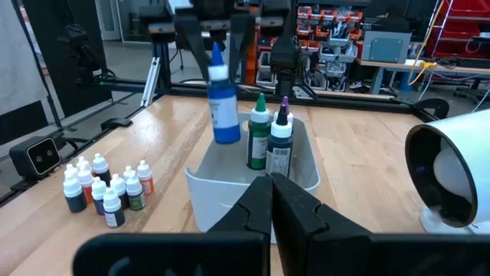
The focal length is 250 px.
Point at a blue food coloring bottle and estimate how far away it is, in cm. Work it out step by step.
Pixel: (223, 108)
Edge pixels: (215, 43), (228, 143)
Size in the image = sqrt((228 - 215)^2 + (143 - 43)^2) = 101 px
Physical size ≈ 12.0 cm
Depth = focal length * physical size / size in the image = 250 * 12.0 / 101 = 29.7 cm
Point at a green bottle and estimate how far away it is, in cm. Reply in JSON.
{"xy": [259, 142], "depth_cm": 37.4}
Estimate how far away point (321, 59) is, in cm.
211.8
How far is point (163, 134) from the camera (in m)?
0.506
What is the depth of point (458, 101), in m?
3.483
